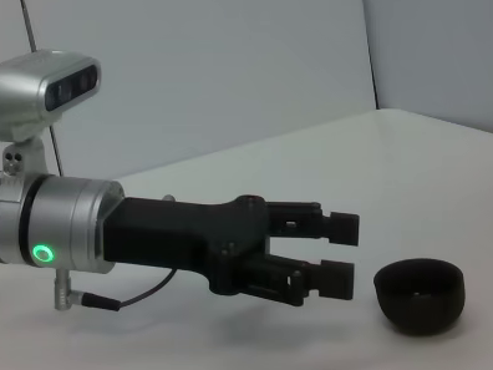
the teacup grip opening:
0.048 m
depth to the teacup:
0.428 m
